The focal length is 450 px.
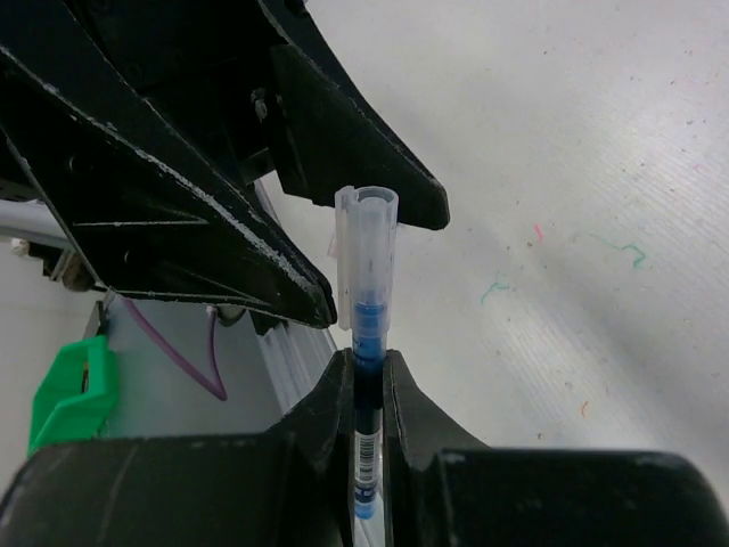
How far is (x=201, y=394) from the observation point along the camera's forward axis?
1.851ft

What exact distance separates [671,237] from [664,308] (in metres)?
0.040

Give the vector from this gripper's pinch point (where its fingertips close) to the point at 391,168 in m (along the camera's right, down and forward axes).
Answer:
(0.007, -0.051, -0.017)

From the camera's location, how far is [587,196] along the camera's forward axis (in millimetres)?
283

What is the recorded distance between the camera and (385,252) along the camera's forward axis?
10.6 cm

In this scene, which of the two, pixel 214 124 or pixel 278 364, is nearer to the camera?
pixel 214 124

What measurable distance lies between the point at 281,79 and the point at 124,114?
5.4cm

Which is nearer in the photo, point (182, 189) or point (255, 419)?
point (182, 189)

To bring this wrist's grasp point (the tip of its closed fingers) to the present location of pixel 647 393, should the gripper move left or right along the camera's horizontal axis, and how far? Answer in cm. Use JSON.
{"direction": "right", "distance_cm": 14.9}

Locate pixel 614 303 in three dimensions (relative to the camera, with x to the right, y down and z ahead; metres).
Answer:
(0.141, 0.013, 0.260)

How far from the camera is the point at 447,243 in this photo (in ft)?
1.151

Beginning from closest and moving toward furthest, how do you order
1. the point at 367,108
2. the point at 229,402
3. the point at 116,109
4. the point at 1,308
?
the point at 116,109 → the point at 367,108 → the point at 229,402 → the point at 1,308

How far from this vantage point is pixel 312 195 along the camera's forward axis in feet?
0.533

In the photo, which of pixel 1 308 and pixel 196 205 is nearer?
pixel 196 205

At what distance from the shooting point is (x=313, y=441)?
7.2 centimetres

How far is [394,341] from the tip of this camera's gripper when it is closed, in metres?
0.222

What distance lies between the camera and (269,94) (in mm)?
149

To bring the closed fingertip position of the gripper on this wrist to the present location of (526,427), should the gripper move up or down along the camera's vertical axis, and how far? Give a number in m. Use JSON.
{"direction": "down", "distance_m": 0.075}

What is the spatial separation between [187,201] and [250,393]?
42.0cm

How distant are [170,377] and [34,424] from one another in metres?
0.348

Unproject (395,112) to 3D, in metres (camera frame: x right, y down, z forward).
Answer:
(0.021, -0.159, 0.421)

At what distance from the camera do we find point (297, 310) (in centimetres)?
10.7

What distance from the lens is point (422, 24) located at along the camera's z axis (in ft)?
1.380

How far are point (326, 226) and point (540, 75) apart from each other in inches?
9.31

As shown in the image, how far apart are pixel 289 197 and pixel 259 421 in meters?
0.248

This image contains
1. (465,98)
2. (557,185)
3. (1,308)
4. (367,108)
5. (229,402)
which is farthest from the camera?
(1,308)

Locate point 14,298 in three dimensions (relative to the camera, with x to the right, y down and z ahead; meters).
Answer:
(-1.255, 0.061, 1.545)
